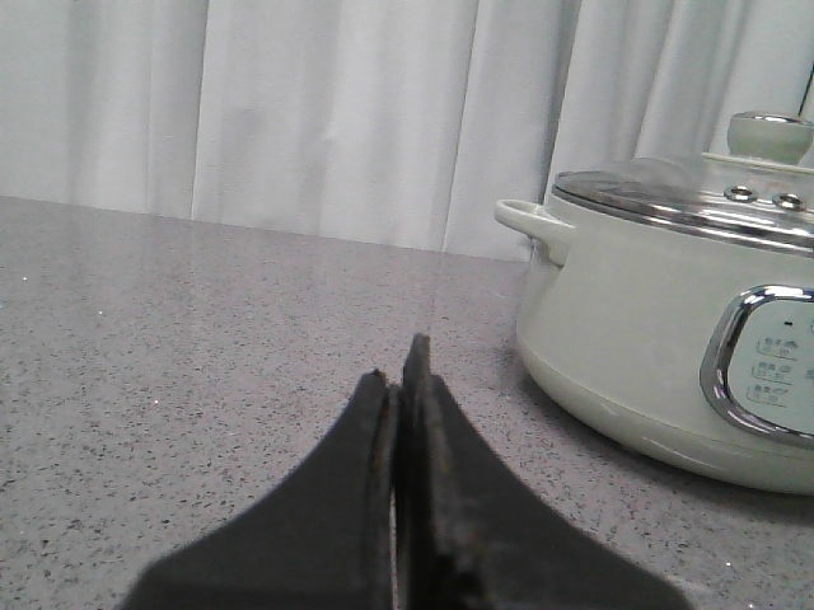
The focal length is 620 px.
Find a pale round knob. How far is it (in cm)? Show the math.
Pixel: (770, 136)
Edges: (766, 159), (774, 114)
Span in the image = sqrt((774 - 766)**2 + (159 - 114)**2) = 46 px
Real span ~ 2.6 cm
Distance = focal length * real span / span in the image = 620 * 2.6 / 46 = 35.0 cm
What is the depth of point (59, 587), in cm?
21.2
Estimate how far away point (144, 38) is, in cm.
72.0
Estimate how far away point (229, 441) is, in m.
0.31
